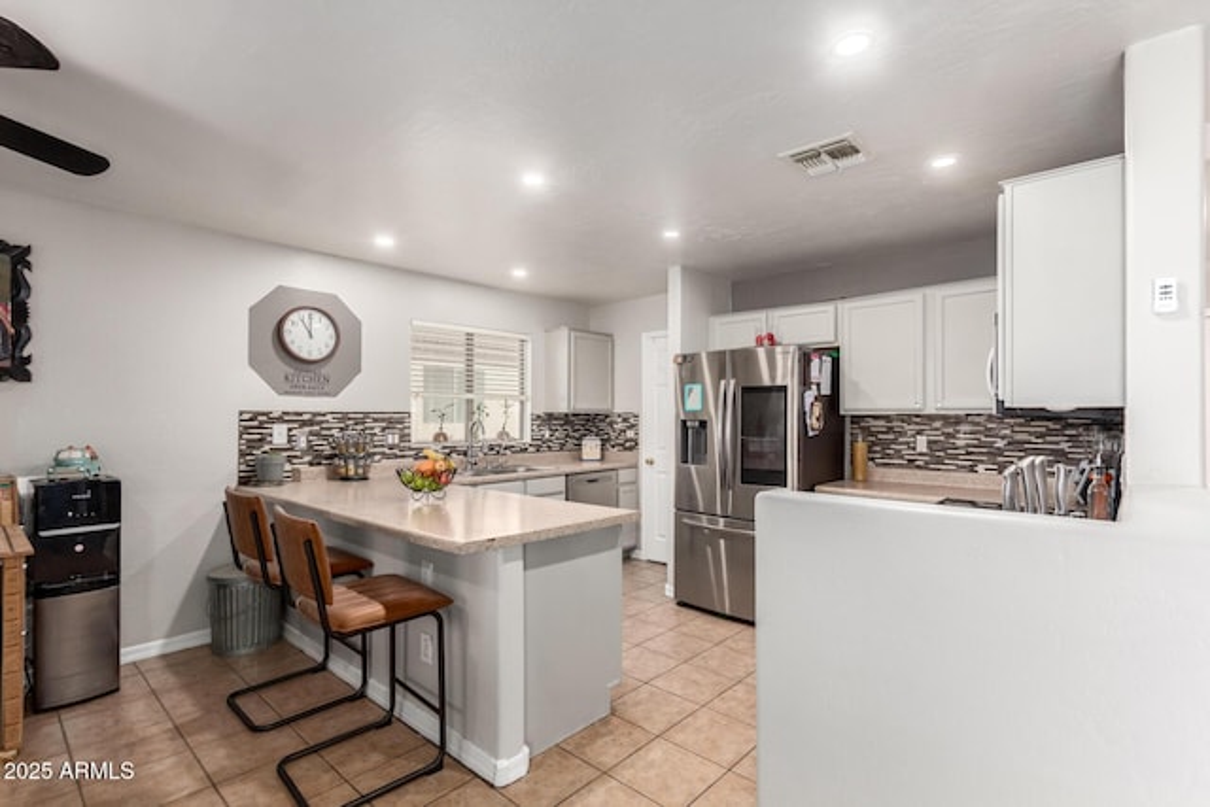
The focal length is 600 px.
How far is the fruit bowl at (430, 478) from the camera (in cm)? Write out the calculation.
Opposite edges: (396, 472), (457, 472)
Real span ≈ 30.0 cm
Span in the image = 457 - 396 = 61 px
Distance from the camera = focal length * real span / span in the image = 600 * 30.0 / 61 = 295.1 cm
